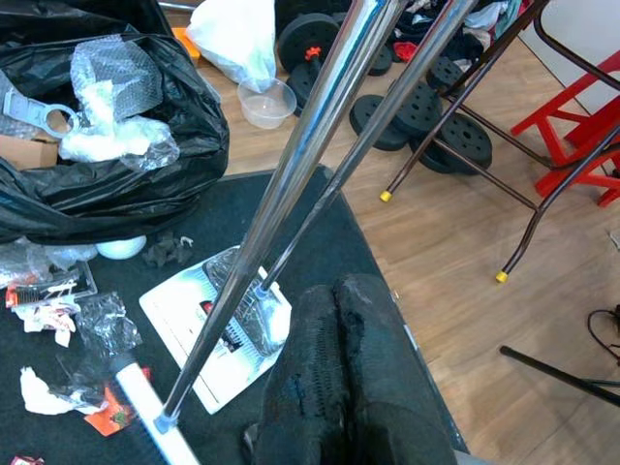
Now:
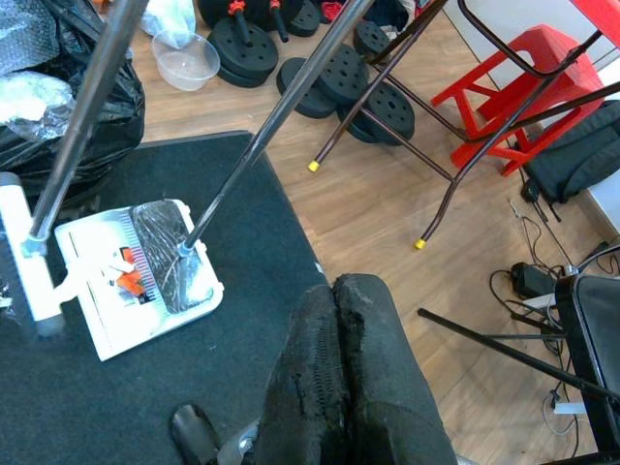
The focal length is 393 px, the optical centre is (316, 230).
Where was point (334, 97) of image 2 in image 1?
[406, 129]
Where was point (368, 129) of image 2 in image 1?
[442, 159]
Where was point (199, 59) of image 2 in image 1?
[278, 101]
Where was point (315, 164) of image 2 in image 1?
[387, 194]
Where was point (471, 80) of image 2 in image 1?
[555, 107]
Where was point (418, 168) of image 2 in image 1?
[498, 198]
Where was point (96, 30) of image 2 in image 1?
[192, 78]
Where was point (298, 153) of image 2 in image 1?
[370, 184]
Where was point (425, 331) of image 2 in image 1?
[510, 372]
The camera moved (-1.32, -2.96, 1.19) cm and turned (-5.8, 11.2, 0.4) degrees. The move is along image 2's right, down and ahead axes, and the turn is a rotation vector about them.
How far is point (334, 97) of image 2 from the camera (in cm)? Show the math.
Same point in image 1: (406, 129)
Lens distortion: small
Corrected for the turn = (406, 129) rotated by (5.8, -11.2, -0.4) degrees = (328, 88)
Parallax in y = 88 - 97 = -9 px, too small to triangulate
Depth ~ 117.6 cm
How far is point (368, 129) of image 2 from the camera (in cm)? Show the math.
Same point in image 1: (442, 159)
Lens distortion: small
Corrected for the turn = (442, 159) rotated by (5.8, -11.2, -0.4) degrees = (363, 120)
Parallax in y = 120 - 129 = -9 px, too small to triangulate
Depth ~ 119.5 cm
